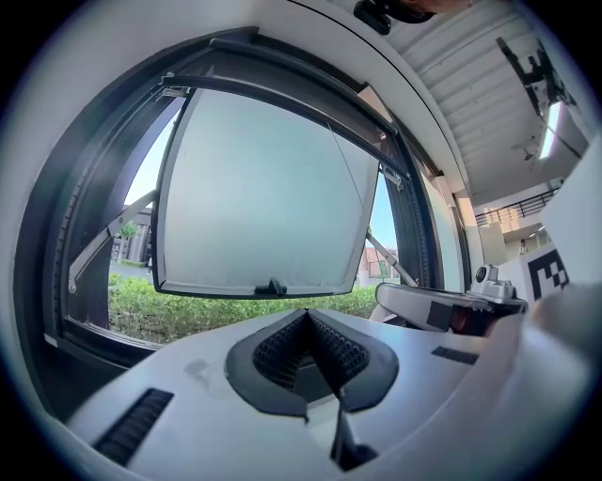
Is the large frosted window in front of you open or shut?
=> It's open.
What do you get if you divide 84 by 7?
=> It's 12.
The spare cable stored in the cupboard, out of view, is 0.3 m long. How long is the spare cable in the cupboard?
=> The spare cable is 0.3 m long.
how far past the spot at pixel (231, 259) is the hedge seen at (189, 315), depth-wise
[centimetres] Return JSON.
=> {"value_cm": 39.1}
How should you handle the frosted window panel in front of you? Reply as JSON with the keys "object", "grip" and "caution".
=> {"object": "frosted window panel", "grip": "hold the dark handle at the bottom edge", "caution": "move it slowly and don't force the side arms or knock the pane"}
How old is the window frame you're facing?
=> I can't tell the window frame's age from a photo.
